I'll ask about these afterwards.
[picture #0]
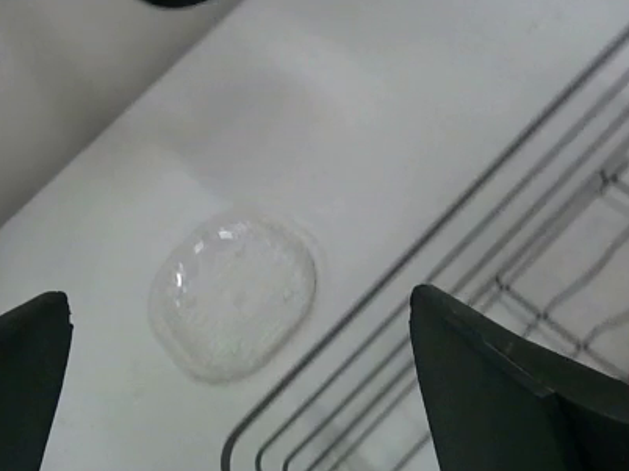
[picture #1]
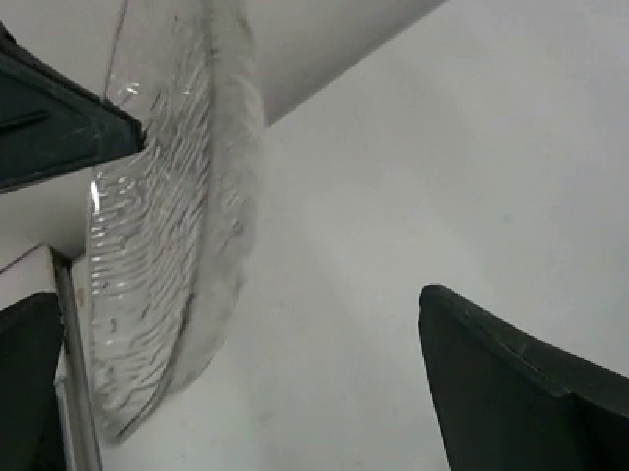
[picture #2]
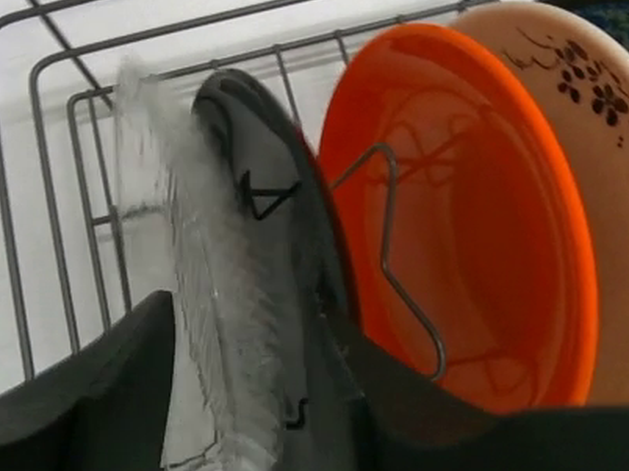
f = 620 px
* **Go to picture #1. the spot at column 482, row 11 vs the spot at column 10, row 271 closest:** the spot at column 482, row 11
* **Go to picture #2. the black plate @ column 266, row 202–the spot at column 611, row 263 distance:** 92 mm
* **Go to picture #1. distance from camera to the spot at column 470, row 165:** 513 mm
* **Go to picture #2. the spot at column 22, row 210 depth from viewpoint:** 289 mm
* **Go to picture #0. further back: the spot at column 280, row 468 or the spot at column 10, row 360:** the spot at column 280, row 468
